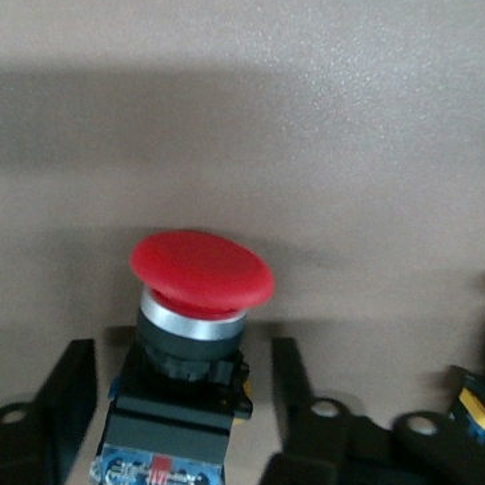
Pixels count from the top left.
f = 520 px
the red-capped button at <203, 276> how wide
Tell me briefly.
roughly 1.5 inches
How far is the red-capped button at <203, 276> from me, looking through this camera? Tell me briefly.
Close to 5.0 inches.
